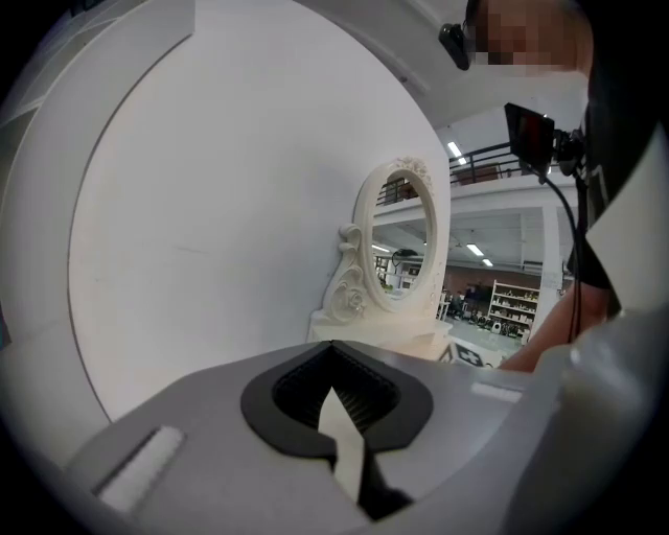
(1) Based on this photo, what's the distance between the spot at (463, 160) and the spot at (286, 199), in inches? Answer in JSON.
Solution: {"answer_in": 156.5}
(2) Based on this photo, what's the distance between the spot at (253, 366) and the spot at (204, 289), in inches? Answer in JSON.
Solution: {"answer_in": 15.4}
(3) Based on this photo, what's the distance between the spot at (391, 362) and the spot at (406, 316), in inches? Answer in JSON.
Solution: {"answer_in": 27.1}
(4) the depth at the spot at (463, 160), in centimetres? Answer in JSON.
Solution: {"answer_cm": 233.6}
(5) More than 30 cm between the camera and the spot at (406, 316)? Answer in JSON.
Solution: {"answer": true}
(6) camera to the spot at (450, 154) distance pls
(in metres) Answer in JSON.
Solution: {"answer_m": 3.349}
